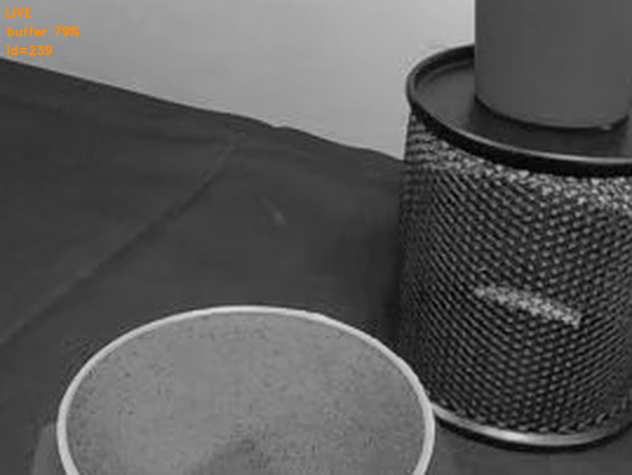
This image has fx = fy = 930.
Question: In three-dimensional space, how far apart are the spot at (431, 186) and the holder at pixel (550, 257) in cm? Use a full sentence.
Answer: Taking depth into account, the spot at (431, 186) and the holder at pixel (550, 257) are 4 centimetres apart.

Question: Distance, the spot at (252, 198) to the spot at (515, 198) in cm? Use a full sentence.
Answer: Measured point to point, the spot at (252, 198) and the spot at (515, 198) are 17 centimetres apart.

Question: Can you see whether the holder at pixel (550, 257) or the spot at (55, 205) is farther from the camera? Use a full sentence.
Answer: For the holder at pixel (550, 257) versus the spot at (55, 205), the deeper object is the spot at (55, 205).

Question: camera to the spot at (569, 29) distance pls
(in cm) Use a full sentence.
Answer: The z-distance from the camera to the spot at (569, 29) is 25 centimetres.

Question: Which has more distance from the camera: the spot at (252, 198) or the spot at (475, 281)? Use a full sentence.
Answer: Of the pair the spot at (475, 281) and the spot at (252, 198), the one farther out is the spot at (252, 198).

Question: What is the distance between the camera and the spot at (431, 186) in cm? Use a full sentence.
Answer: The camera sees the spot at (431, 186) at a depth of 27 centimetres.

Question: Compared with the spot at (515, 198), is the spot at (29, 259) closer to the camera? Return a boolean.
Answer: false

